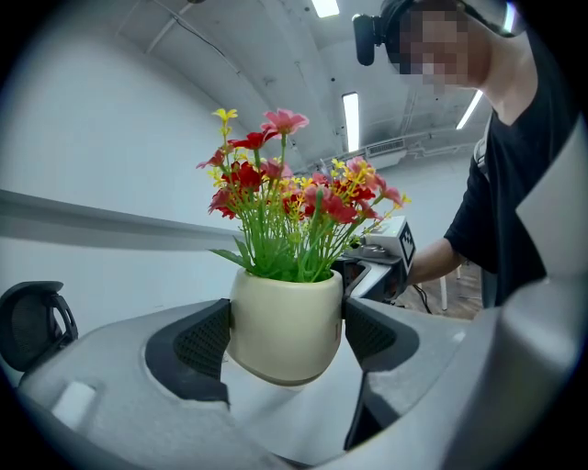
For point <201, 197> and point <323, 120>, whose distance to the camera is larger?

Point <323, 120>.

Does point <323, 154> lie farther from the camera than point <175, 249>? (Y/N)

Y.

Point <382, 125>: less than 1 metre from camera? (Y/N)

N.

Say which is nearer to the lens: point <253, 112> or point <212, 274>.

Point <212, 274>.

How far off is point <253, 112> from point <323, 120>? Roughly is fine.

Approx. 1.3 metres.

